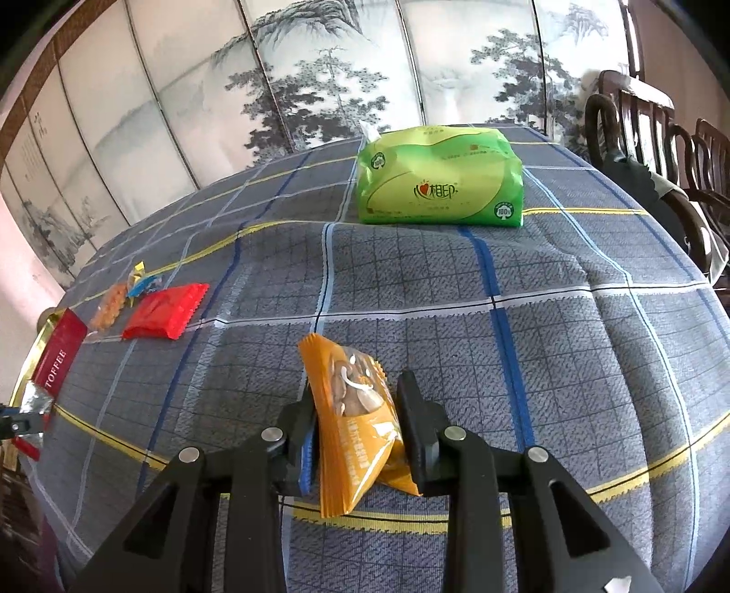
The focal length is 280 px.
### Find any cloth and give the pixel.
(x=570, y=342)

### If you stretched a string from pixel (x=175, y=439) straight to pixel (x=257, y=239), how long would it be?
It's about 6.4 inches.

